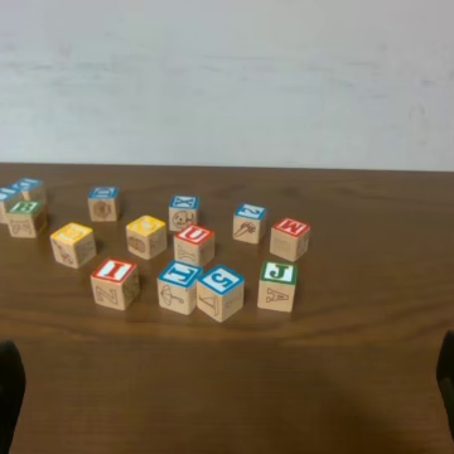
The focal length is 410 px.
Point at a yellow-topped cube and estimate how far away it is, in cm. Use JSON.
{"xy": [145, 231], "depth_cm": 40.0}
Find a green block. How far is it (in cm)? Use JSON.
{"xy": [280, 273], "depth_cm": 34.6}
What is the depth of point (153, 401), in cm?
27.3
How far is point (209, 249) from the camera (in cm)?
40.1
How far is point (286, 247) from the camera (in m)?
0.408
